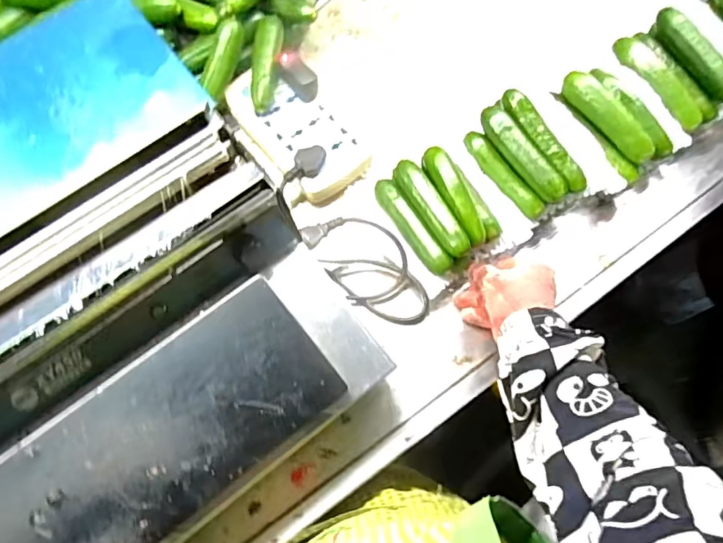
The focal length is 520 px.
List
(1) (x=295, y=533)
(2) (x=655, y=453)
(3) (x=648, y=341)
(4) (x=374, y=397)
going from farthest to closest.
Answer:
(3) (x=648, y=341), (4) (x=374, y=397), (1) (x=295, y=533), (2) (x=655, y=453)

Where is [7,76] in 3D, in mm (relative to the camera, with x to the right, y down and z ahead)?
(-308, -169, 443)

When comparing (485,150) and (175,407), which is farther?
(485,150)

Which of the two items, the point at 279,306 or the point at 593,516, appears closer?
the point at 593,516

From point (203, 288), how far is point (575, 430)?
0.32m

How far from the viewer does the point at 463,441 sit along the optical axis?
721 millimetres

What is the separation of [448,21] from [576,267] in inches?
14.25

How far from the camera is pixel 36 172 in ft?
1.35

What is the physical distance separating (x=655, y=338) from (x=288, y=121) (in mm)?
1158

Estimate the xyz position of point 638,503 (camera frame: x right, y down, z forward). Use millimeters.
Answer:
(182, 153, 341)

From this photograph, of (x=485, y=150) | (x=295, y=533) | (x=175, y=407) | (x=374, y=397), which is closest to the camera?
(x=175, y=407)

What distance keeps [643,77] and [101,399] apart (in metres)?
0.67

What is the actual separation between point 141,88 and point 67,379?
9.91 inches

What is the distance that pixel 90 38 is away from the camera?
17.94 inches

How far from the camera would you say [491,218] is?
55.3 centimetres

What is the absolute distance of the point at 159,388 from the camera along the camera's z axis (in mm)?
409

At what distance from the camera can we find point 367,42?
0.67 m

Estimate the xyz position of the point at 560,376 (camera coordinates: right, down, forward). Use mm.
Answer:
(160, 84, 416)

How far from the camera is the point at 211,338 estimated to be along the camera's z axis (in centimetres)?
42.4

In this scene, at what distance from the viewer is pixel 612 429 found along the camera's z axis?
38.3 centimetres

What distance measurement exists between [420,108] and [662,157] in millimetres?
292

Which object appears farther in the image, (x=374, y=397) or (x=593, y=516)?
(x=374, y=397)

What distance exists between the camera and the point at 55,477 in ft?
1.27
